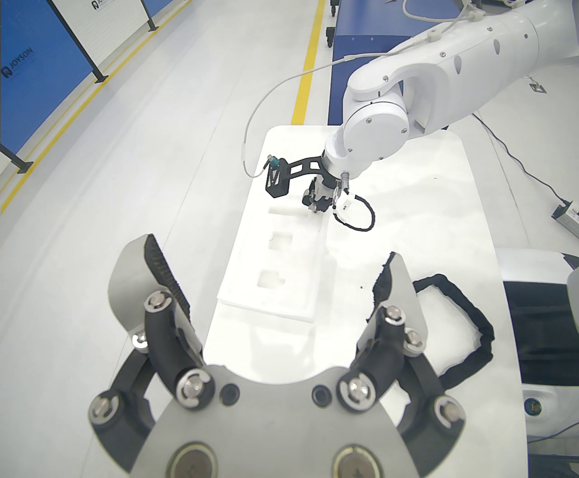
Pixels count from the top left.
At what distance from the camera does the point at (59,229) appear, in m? About 1.47 m.
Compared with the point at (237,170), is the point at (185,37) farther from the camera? Yes.
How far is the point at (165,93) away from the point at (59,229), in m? About 1.63 m.
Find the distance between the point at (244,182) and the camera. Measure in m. About 1.45 m.
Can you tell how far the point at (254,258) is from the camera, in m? About 0.47 m.
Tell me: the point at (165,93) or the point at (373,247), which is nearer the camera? The point at (373,247).
